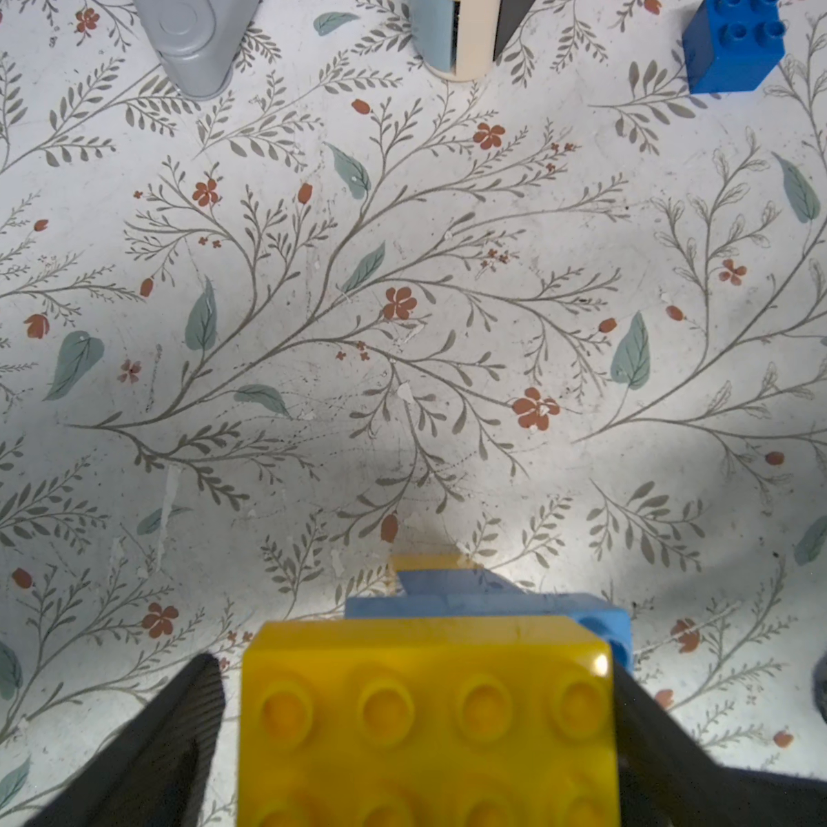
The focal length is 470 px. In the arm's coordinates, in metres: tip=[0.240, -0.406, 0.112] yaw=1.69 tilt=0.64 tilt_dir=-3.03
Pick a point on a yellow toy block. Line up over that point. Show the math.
Yellow toy block: at (426, 717)
Where the gripper would land: (396, 675)
Offset right in the image ≈ 0.004 m
Offset up in the image ≈ 0.002 m
Image right, in the arm's axes = (cos(yaw), sin(yaw)) = (cos(1.69), sin(1.69)) = (-0.119, 0.993)
Image up, in the arm's axes = (-sin(yaw), cos(yaw)) = (-0.993, -0.119)
Move = offset right · image right + offset up · image up = 0.004 · (-0.119, 0.993) + 0.002 · (-0.993, -0.119) = (-0.002, 0.004) m
Goal = tip + move = (0.240, -0.406) + (-0.002, 0.004) = (0.238, -0.402) m
Distance to move = √((-0.002)² + 0.004²) = 0.004 m
Already lined up (within 0.02 m)? 0.004 < 0.02, so yes
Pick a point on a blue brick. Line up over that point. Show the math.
Blue brick: at (733, 43)
Where the gripper would land: (396, 675)
Offset right in the image ≈ 0.151 m
Offset up in the image ≈ 0.221 m
Image right, in the arm's axes = (cos(yaw), sin(yaw)) = (cos(1.69), sin(1.69)) = (-0.119, 0.993)
Image up, in the arm's axes = (-sin(yaw), cos(yaw)) = (-0.993, -0.119)
Move = offset right · image right + offset up · image up = 0.151 · (-0.119, 0.993) + 0.221 · (-0.993, -0.119) = (-0.237, 0.124) m
Goal = tip + move = (0.240, -0.406) + (-0.237, 0.124) = (0.003, -0.282) m
Distance to move = √((-0.237)² + 0.124²) = 0.267 m
Already lined up (within 0.02 m)? 0.267 ≥ 0.02, so no
